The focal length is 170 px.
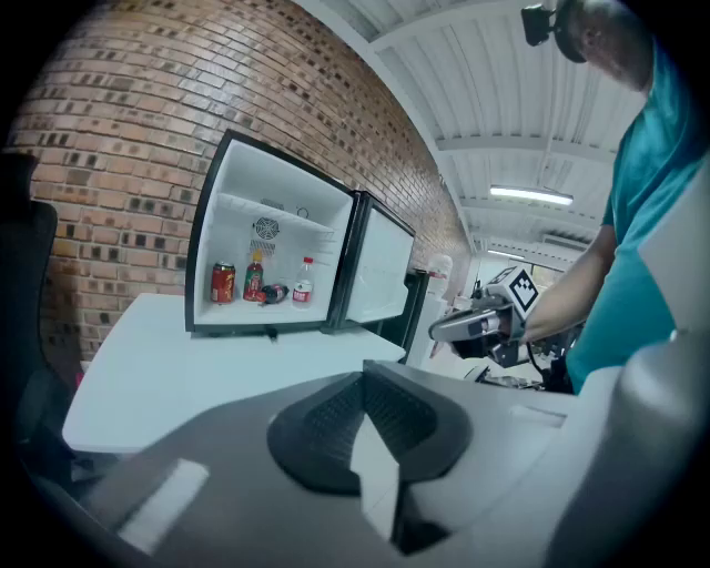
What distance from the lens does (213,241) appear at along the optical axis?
0.409 metres

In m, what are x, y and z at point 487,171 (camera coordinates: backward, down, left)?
(-1.821, -1.627, -1.922)

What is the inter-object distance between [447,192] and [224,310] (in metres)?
2.855

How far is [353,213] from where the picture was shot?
1.676 ft

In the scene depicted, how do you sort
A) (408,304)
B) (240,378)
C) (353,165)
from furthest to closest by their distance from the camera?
(408,304) > (353,165) > (240,378)

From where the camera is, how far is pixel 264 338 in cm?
40.8

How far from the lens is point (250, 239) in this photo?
49.8 centimetres

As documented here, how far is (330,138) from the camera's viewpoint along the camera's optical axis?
707mm

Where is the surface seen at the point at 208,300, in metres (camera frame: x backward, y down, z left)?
(-0.379, 0.052, 0.419)

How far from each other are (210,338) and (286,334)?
0.212 m

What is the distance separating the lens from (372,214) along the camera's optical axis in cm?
51.9

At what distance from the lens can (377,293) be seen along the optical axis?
0.667 metres

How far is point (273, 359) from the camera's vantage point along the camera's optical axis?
13.61 inches

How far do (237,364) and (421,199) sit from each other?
190.0cm

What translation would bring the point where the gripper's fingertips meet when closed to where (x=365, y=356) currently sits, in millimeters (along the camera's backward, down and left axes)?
(-386, 181, -19)

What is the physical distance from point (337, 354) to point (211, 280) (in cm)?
43.8

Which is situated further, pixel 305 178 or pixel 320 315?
pixel 320 315

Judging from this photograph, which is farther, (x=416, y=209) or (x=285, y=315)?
(x=416, y=209)

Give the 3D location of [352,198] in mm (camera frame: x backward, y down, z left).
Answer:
(-506, -270, 15)

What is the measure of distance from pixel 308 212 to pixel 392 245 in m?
0.356

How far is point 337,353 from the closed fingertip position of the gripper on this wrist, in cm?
39.8

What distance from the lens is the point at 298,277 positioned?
550 mm

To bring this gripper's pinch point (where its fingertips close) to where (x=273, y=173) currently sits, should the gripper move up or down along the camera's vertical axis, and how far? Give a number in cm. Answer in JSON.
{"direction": "up", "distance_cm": 36.1}

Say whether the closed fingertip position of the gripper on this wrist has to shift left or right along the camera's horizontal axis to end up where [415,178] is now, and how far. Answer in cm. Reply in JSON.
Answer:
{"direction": "right", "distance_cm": 55.2}

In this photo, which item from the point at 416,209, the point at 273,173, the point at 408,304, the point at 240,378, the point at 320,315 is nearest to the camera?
the point at 240,378

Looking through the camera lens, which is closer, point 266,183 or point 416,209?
point 266,183

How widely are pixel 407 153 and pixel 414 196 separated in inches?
16.04
